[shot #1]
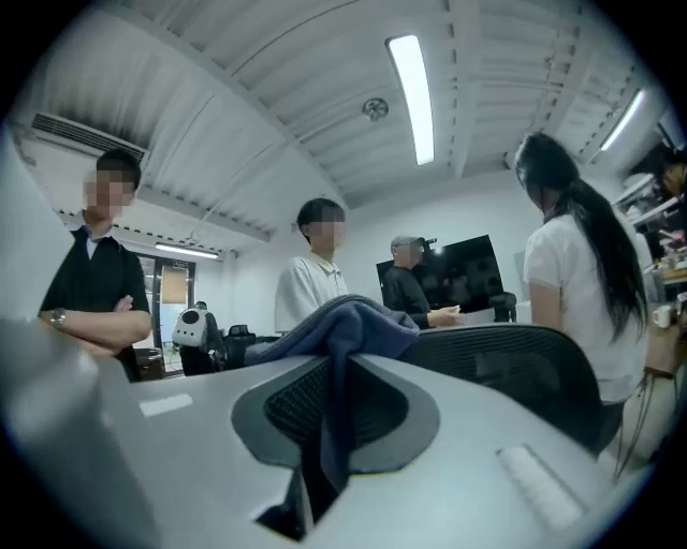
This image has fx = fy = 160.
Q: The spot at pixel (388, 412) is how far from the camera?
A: Approx. 60mm.
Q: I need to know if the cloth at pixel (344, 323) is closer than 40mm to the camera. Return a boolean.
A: False
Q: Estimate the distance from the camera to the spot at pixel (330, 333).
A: Approx. 99mm.
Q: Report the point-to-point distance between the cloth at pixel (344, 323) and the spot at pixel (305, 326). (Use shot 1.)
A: Approx. 25mm.
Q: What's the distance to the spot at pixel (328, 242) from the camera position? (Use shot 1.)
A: Approx. 694mm.
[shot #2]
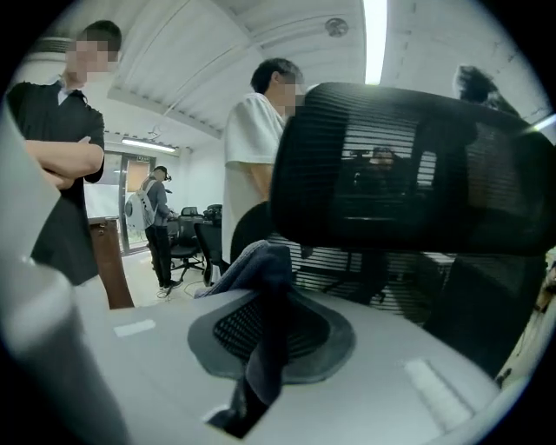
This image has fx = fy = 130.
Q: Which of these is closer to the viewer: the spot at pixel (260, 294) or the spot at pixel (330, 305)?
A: The spot at pixel (330, 305).
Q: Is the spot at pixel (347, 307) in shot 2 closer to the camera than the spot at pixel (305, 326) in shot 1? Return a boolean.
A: True
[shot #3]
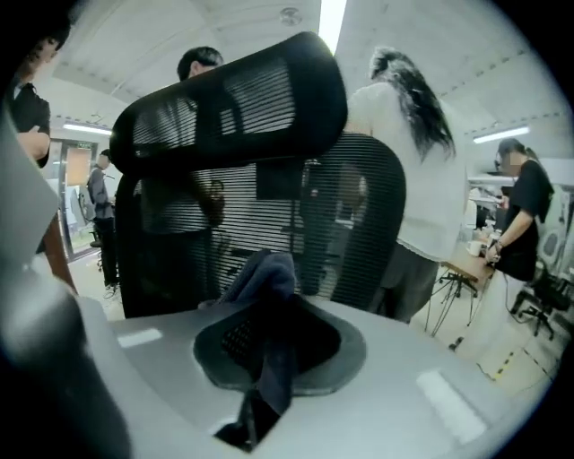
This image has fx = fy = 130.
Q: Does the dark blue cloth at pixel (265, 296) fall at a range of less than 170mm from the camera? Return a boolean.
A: True
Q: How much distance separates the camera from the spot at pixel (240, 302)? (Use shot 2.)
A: Approx. 70mm.
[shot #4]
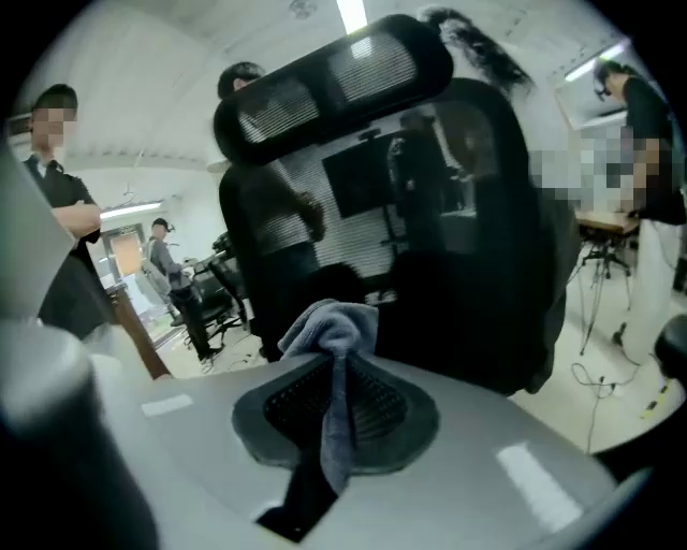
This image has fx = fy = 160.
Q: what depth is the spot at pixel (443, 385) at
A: Approx. 57mm.
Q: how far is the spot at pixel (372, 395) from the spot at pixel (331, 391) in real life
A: Approx. 37mm.
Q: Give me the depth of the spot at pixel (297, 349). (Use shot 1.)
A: Approx. 96mm.
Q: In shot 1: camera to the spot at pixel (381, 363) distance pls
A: Approx. 83mm.
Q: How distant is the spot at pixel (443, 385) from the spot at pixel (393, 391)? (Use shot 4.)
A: Approx. 24mm.
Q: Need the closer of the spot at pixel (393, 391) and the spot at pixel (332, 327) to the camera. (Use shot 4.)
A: The spot at pixel (393, 391).
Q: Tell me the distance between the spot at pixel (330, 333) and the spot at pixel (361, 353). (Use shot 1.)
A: Approx. 24mm.
